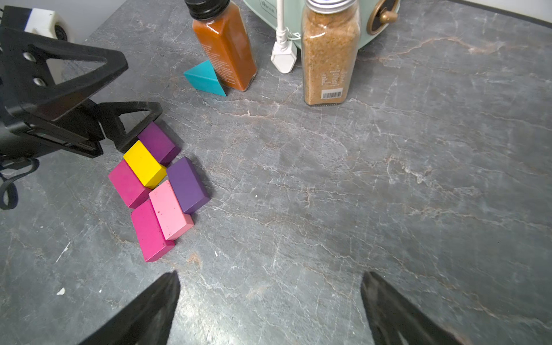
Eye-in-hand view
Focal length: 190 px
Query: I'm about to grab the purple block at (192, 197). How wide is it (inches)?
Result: 1.3
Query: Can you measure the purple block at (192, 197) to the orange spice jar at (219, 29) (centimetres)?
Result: 16.6
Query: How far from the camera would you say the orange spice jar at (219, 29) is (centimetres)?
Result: 19.3
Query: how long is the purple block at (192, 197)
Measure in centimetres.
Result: 6.3
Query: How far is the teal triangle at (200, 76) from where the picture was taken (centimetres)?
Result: 25.5
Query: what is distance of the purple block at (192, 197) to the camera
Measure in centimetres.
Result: 21.9
